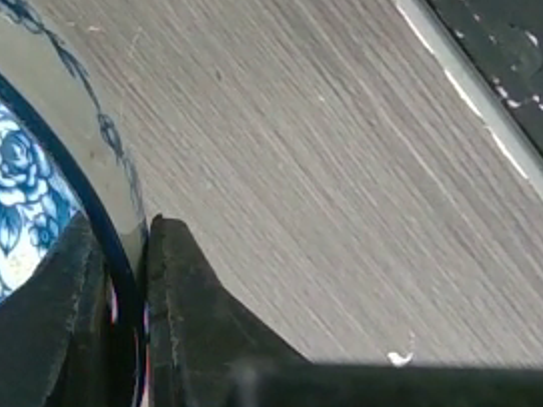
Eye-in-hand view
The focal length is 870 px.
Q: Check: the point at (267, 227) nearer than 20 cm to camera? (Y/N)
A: N.
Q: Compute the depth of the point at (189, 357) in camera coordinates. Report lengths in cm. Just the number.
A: 8.0
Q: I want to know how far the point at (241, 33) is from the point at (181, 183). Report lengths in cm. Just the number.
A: 8.7
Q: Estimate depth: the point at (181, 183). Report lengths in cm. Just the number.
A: 38.1
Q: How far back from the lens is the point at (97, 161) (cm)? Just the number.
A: 11.4
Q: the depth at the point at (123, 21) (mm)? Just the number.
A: 339
